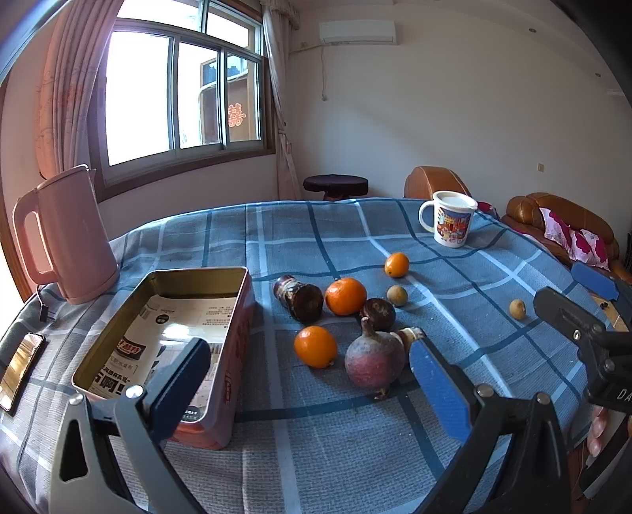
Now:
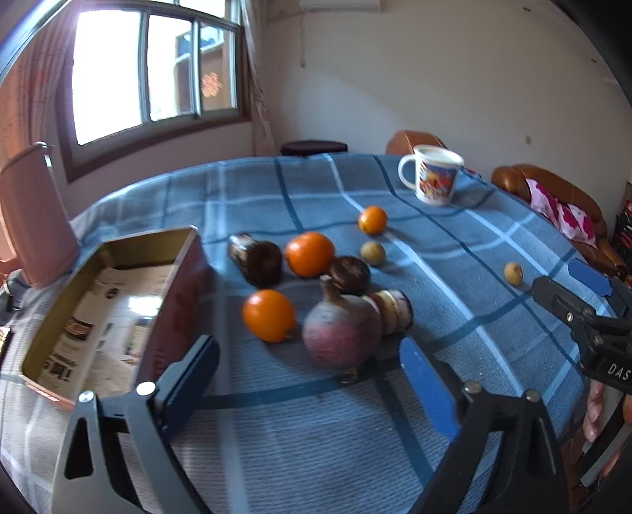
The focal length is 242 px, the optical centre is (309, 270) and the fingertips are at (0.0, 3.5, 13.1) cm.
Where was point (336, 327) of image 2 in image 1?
[372, 356]
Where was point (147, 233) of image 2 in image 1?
[198, 268]
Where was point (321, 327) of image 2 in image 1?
[360, 356]
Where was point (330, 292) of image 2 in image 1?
[367, 329]
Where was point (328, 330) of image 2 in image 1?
[365, 358]
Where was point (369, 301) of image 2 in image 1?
[395, 336]
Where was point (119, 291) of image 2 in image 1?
[169, 318]
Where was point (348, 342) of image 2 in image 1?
[381, 367]
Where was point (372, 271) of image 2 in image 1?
[396, 310]
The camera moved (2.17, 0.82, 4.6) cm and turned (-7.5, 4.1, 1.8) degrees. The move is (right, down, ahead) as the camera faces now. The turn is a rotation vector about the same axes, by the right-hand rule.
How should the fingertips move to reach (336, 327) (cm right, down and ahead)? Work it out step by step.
In image 1: (372, 356)
Lens distortion: too large to triangulate
Estimated depth ~ 13.8 cm
Right of the camera = (x - centre x) * depth / focal length = (336 - 309) * 13.8 / 242 = 1.5 cm
Down from the camera = (y - centre y) * depth / focal length = (327 - 270) * 13.8 / 242 = 3.3 cm
From the fingertips = (right, down, depth) - fingertips = (1.5, 3.3, 13.8) - (0.0, 3.5, 13.1) = (1.5, -0.2, 0.7) cm
Between the fingers? maybe
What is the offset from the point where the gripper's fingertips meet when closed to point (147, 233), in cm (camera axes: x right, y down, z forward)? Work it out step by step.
In image 1: (198, 268)
Lens distortion: too large to triangulate
Estimated depth ~ 22.3 cm
Right of the camera ~ -17.9 cm
Down from the camera ~ -4.1 cm
From the fingertips = (right, down, depth) - fingertips = (-17.9, -4.1, 22.3) - (0.0, 3.5, 13.1) = (-17.9, -7.6, 9.2) cm
Between the fingers? no
